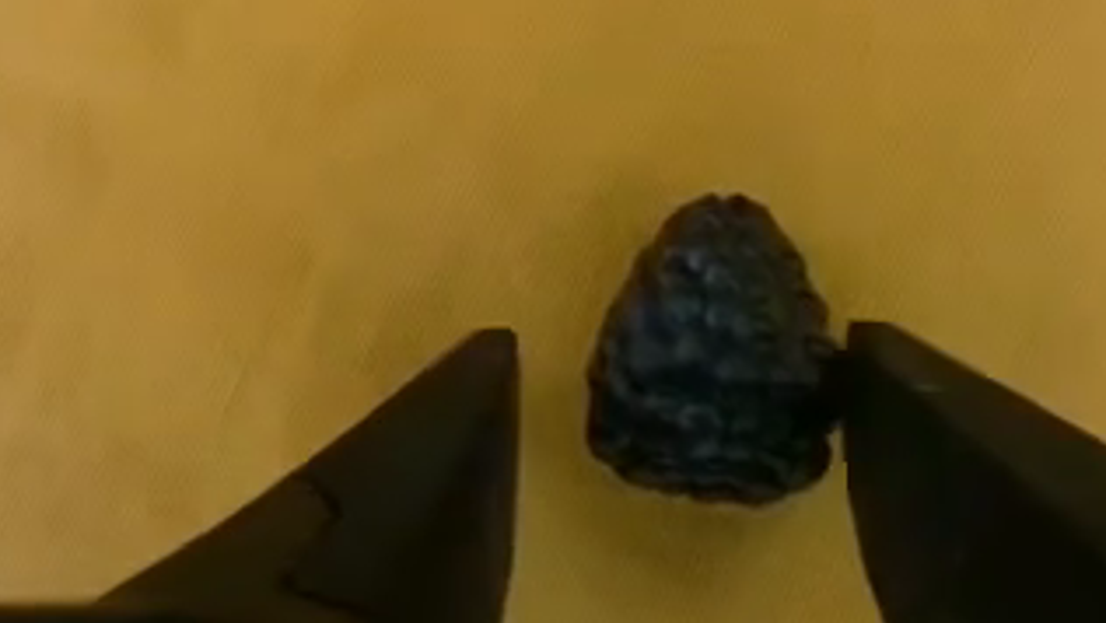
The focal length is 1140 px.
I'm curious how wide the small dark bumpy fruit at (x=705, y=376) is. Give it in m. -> 0.021
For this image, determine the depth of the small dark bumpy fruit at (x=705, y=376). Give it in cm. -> 9.8
